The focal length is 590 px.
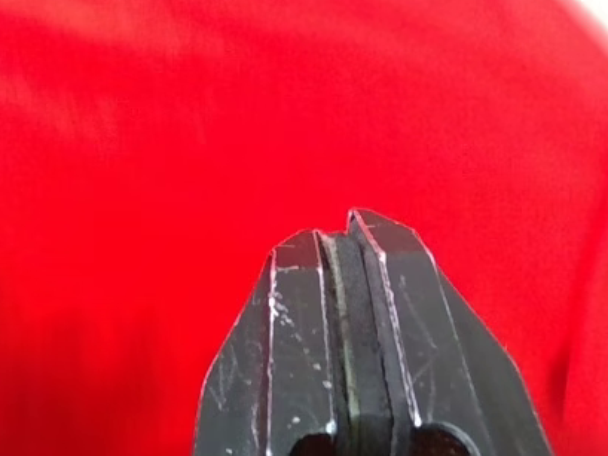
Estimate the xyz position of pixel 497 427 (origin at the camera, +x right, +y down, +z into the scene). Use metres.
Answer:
(0.018, 0.019, 0.056)

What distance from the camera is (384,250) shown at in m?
0.073

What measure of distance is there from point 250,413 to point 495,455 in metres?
0.023

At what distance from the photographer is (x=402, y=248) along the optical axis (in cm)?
7.3

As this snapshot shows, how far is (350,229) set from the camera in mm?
83

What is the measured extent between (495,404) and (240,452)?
0.082 feet

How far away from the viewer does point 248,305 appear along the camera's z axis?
0.224 feet

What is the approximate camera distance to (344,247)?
0.078m

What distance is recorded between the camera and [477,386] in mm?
59

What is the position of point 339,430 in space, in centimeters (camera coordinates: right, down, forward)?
(0.3, 2.0, 5.7)

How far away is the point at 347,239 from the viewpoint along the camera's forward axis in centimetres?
7.9

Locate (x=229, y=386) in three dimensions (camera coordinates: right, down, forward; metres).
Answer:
(-0.008, 0.016, 0.060)

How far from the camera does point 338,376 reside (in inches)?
2.52

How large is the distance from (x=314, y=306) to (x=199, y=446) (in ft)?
0.067

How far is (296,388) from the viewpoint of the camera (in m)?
0.061
